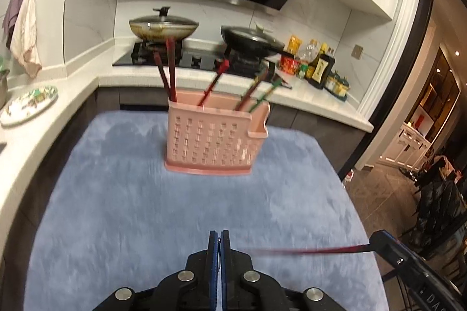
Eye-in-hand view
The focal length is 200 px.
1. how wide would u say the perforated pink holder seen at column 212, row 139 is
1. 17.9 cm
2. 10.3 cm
1
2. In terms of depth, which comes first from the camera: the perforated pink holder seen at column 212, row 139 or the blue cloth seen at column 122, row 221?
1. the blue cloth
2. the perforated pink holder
1
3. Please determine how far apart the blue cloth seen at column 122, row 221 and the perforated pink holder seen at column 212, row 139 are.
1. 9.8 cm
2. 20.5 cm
2
